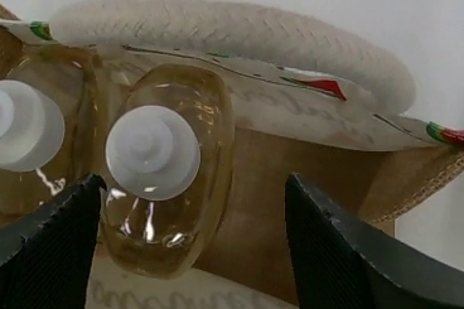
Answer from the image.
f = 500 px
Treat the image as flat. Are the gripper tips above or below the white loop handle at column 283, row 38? below
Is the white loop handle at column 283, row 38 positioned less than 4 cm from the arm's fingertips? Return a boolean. false
